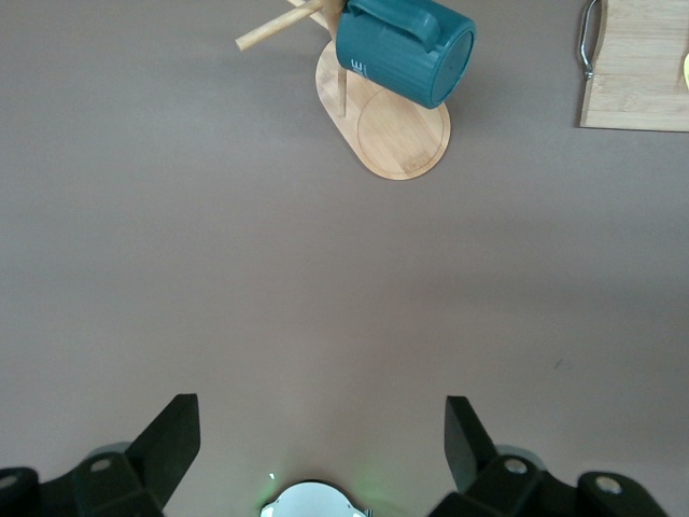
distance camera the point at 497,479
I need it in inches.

about 3.9 in

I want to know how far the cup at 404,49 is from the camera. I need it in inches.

about 13.1 in

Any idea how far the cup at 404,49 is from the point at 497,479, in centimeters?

about 32.2 cm

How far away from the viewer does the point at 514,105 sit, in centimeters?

about 57.6 cm

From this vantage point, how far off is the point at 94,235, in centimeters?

about 65.0 cm

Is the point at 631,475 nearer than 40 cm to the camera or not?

no

